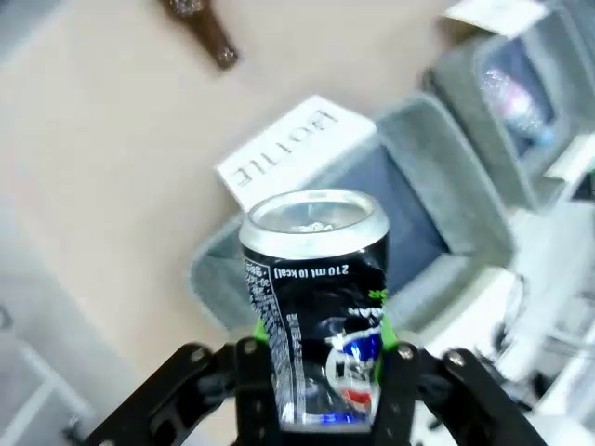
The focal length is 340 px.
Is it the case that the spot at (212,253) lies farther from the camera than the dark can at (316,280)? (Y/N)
Y.
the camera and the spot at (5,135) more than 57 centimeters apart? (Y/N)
N.
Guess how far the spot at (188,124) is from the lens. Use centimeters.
Its depth is about 34.4 centimeters.
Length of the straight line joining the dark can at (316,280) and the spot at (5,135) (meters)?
0.386 meters or so.
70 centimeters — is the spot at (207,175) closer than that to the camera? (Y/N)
Y.
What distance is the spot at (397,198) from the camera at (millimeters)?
Maybe 387 millimeters.
